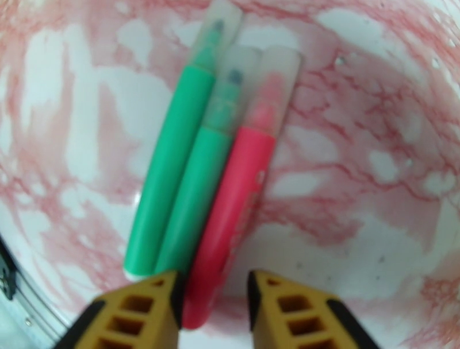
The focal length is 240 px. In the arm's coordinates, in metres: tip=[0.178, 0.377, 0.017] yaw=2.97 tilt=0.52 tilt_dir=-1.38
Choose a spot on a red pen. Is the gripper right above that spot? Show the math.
Red pen: pixel (249, 158)
Going straight down, the gripper lands at: (222, 285)
Gap right in the image ≈ 0.010 m
Gap up in the image ≈ 0.053 m
Image right, in the arm's axes = (cos(yaw), sin(yaw)) = (cos(2.97), sin(2.97)) = (-0.985, 0.171)
Image up, in the arm's axes = (-sin(yaw), cos(yaw)) = (-0.171, -0.985)
Move = gap right × image right + gap up × image up = 0.010 × (-0.985, 0.171) + 0.053 × (-0.171, -0.985) = (-0.019, -0.050) m
New position = tip + move = (0.178, 0.377) + (-0.019, -0.050) = (0.159, 0.327) m
Length of the move = √((-0.019)² + (-0.050)²) = 0.053 m
Lined up (within 0.02 m)? 0.053 ≥ 0.02, so no
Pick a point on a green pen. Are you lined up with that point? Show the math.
Green pen: pixel (187, 105)
Going straight down, the gripper lands at: (222, 285)
Gap right in the image ≈ -0.013 m
Gap up in the image ≈ 0.073 m
Image right, in the arm's axes = (cos(yaw), sin(yaw)) = (cos(2.97), sin(2.97)) = (-0.985, 0.171)
Image up, in the arm's axes = (-sin(yaw), cos(yaw)) = (-0.171, -0.985)
Move = gap right × image right + gap up × image up = -0.013 × (-0.985, 0.171) + 0.073 × (-0.171, -0.985) = (0.000, -0.074) m
New position = tip + move = (0.178, 0.377) + (0.000, -0.074) = (0.178, 0.303) m
Length of the move = √(0.000² + (-0.074)²) = 0.074 m
Lined up (within 0.02 m)? 0.074 ≥ 0.02, so no
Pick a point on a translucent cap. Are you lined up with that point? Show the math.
Translucent cap: pixel (280, 63)
Going straight down, the gripper lands at: (222, 285)
Gap right in the image ≈ 0.024 m
Gap up in the image ≈ 0.094 m
Image right, in the arm's axes = (cos(yaw), sin(yaw)) = (cos(2.97), sin(2.97)) = (-0.985, 0.171)
Image up, in the arm's axes = (-sin(yaw), cos(yaw)) = (-0.171, -0.985)
Move = gap right × image right + gap up × image up = 0.024 × (-0.985, 0.171) + 0.094 × (-0.171, -0.985) = (-0.040, -0.088) m
New position = tip + move = (0.178, 0.377) + (-0.040, -0.088) = (0.138, 0.289) m
Length of the move = √((-0.040)² + (-0.088)²) = 0.097 m
Lined up (within 0.02 m)? 0.097 ≥ 0.02, so no
